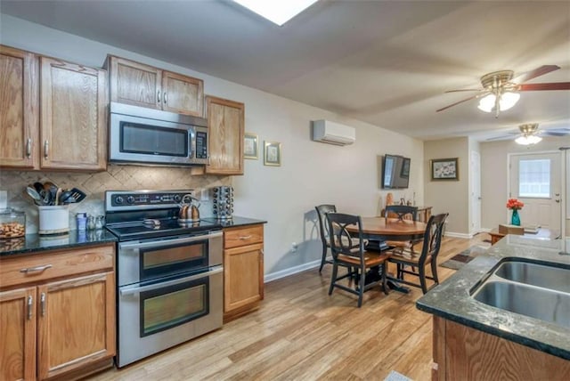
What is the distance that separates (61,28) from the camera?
6.78 ft

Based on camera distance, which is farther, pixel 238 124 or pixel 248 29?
pixel 238 124

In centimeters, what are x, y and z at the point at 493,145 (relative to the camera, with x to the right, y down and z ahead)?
(526, -113, 692)

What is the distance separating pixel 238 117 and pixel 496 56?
7.93ft

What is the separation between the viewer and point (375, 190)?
5.40 m

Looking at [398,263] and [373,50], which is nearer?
[373,50]

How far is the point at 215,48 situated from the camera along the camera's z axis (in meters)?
2.35

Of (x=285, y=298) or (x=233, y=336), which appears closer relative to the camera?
(x=233, y=336)

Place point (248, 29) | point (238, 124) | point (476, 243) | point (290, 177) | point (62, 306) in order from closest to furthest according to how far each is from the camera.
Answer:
point (62, 306) < point (248, 29) < point (238, 124) < point (290, 177) < point (476, 243)

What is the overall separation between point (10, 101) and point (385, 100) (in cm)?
369

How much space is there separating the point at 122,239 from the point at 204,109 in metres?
1.33

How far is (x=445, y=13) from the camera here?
1.85 m

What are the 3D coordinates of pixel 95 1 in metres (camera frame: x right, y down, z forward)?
(-1.21, -1.21, 1.75)

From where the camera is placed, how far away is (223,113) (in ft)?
8.79

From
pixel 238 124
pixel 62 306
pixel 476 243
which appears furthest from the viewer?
pixel 476 243

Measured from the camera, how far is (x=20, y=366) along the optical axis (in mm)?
1539

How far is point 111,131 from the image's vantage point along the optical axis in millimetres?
2020

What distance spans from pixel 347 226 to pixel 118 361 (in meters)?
2.36

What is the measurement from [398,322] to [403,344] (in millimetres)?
350

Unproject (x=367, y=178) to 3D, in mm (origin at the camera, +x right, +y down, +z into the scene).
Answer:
(1554, -227, 5184)

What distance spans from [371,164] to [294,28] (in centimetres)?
369

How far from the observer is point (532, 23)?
1.96 metres

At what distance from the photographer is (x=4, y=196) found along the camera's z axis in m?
1.84
